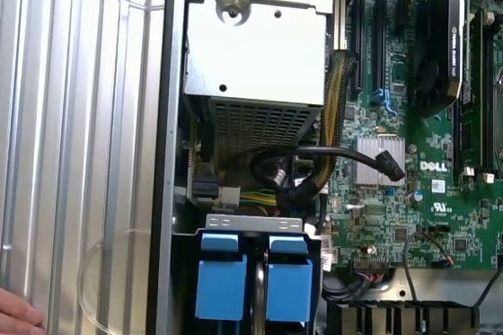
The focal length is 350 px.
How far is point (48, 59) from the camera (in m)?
0.311
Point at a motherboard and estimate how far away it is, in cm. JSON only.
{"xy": [437, 212], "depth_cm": 32.4}
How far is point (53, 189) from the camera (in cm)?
30.6
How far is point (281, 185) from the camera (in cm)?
30.9
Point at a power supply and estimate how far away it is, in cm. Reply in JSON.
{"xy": [255, 51], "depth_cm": 15.9}
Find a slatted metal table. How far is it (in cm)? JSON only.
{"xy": [79, 131], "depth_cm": 31.2}
